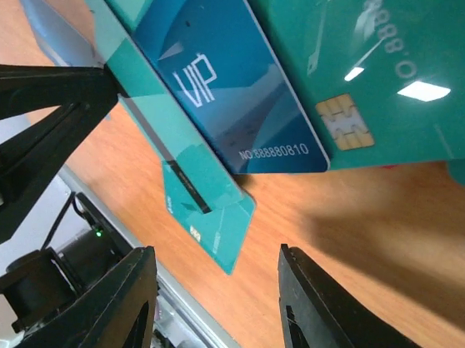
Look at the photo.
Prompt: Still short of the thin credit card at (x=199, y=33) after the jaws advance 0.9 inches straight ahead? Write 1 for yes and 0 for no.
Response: 0

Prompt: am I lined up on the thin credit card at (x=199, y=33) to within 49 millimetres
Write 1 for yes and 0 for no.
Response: 0

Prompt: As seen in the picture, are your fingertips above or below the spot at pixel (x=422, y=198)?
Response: below

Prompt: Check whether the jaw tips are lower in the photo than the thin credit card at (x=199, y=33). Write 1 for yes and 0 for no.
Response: 1

